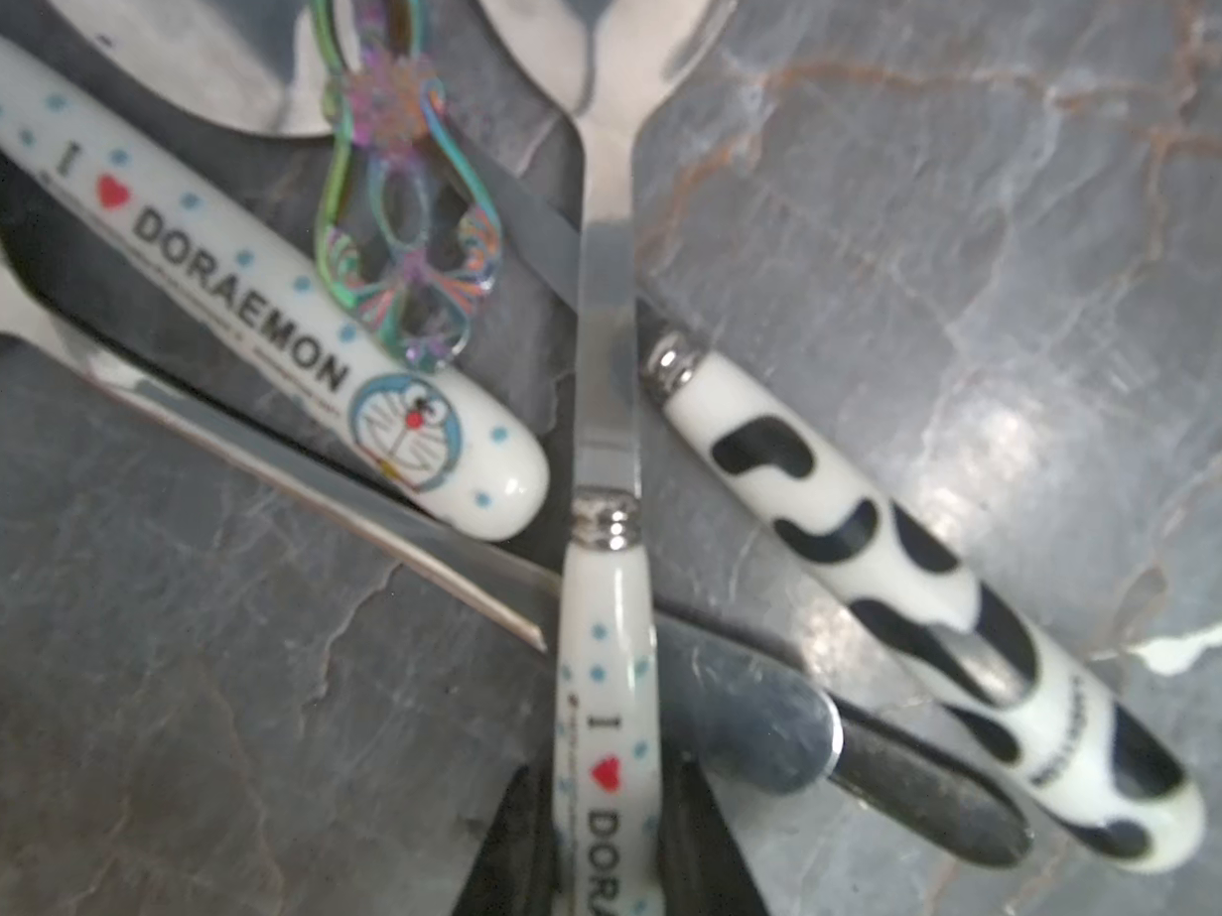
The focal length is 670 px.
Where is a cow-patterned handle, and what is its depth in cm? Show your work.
Pixel: (1023, 696)
Endpoints: (662, 335), (1185, 858)
Size in the image = sqrt((1185 - 662)^2 + (858 - 335)^2) = 740 px
Real size ≈ 8.7 cm
Distance = focal length * real size / size in the image = 670 * 8.7 / 740 = 7.9 cm
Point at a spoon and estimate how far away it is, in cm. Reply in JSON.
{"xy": [587, 22], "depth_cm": 7.8}
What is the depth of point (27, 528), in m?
0.09
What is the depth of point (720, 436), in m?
0.08
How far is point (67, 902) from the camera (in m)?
0.10
